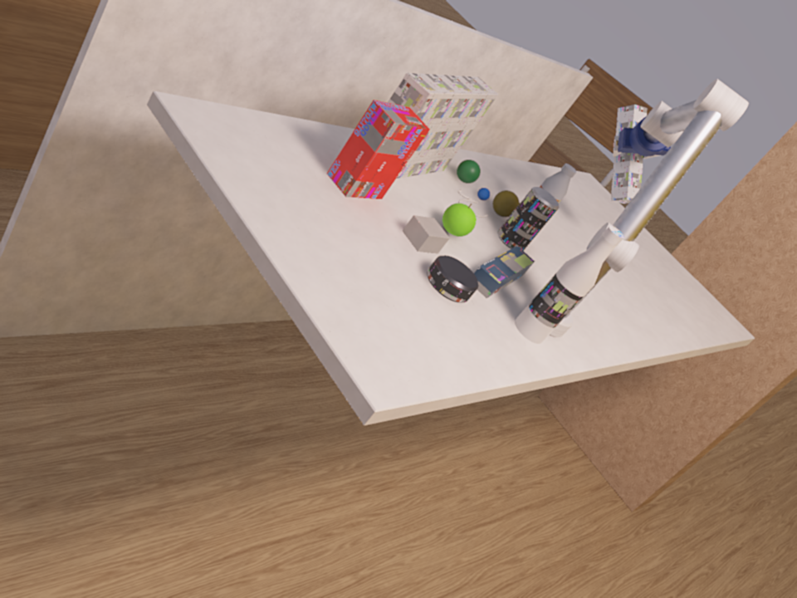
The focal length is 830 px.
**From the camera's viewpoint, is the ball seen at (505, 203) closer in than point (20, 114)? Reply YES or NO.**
YES

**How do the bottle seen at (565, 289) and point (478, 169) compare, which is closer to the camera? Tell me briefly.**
The bottle seen at (565, 289), it seems.

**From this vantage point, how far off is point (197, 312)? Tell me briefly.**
2.18 meters from the camera.

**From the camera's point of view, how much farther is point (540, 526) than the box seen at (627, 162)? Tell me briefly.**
By about 0.60 meters.

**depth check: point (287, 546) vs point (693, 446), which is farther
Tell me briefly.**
Point (693, 446), it's more distant.

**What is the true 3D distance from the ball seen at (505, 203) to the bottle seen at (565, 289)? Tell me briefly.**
I get 0.42 meters.

